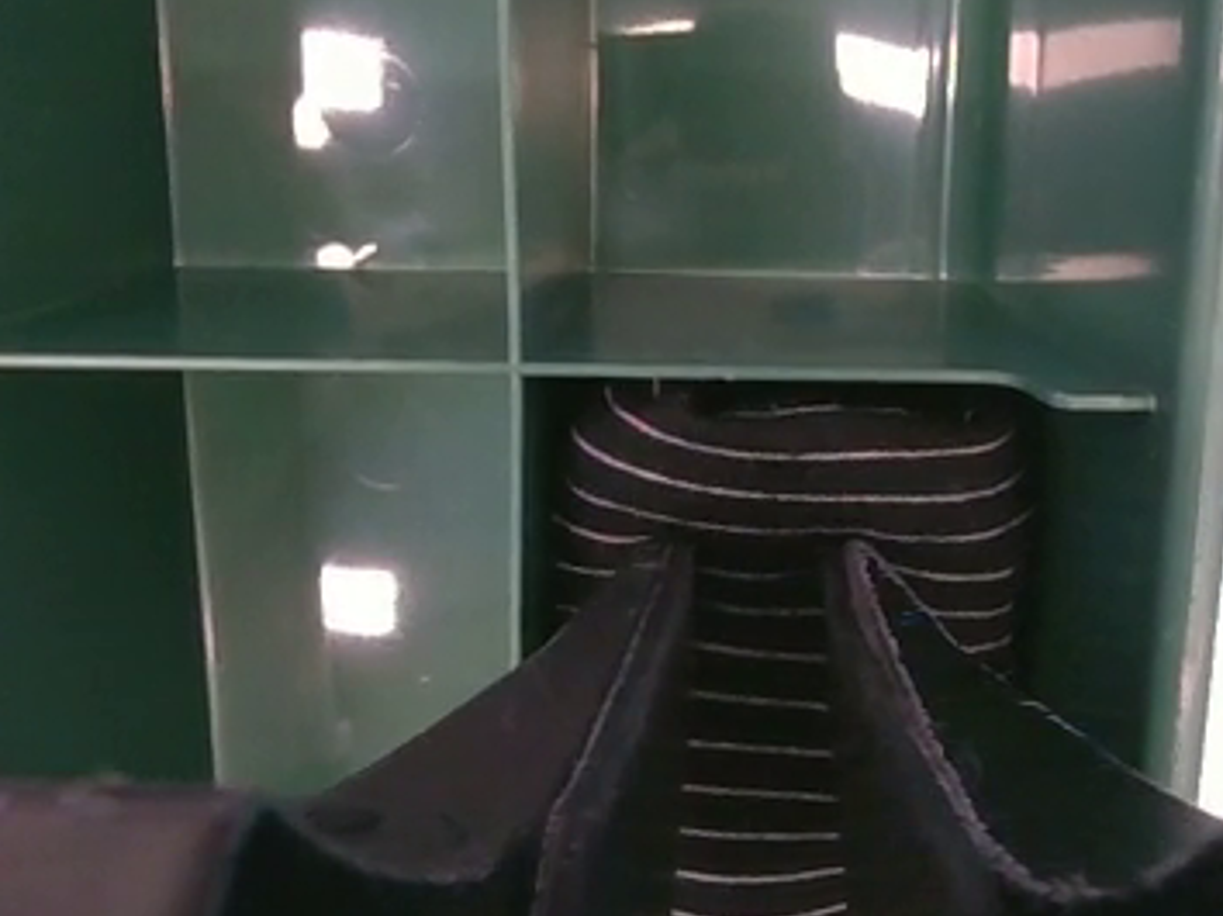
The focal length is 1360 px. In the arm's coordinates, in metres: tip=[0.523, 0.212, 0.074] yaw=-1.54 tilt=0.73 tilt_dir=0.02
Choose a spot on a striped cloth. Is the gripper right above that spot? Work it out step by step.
Striped cloth: at (741, 471)
Where the gripper would land: (750, 568)
Gap right in the image ≈ -0.002 m
Gap up in the image ≈ 0.013 m
Image right, in the arm's axes = (cos(yaw), sin(yaw)) = (cos(-1.54), sin(-1.54)) = (0.031, -1.000)
Image up, in the arm's axes = (-sin(yaw), cos(yaw)) = (1.000, 0.031)
Move = gap right · image right + gap up · image up = -0.002 · (0.031, -1.000) + 0.013 · (1.000, 0.031) = (0.013, 0.002) m
Goal = tip + move = (0.523, 0.212) + (0.013, 0.002) = (0.536, 0.214) m
Length of the move = √(0.013² + 0.002²) = 0.013 m
Lined up (within 0.02 m)? 0.013 < 0.02, so yes
